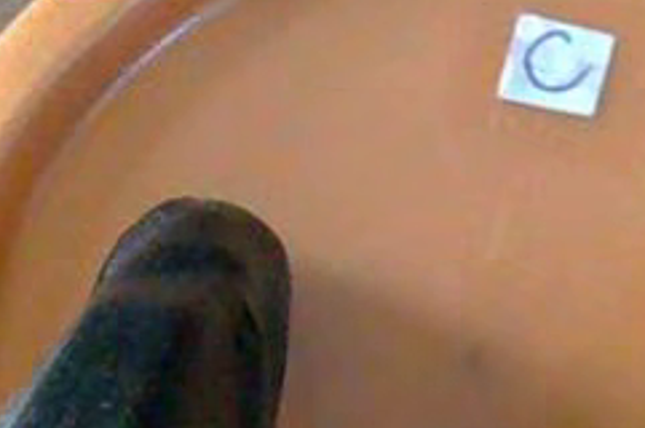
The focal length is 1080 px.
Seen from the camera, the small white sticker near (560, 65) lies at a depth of 124 mm.
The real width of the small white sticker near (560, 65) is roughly 12 mm.
